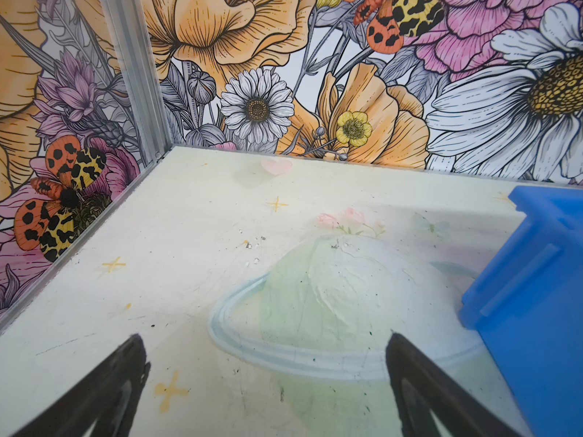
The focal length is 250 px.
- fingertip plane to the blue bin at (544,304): 4.8 cm.
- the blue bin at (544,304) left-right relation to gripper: Right.
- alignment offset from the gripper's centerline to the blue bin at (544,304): Right by 17.2 cm / down by 2.8 cm.
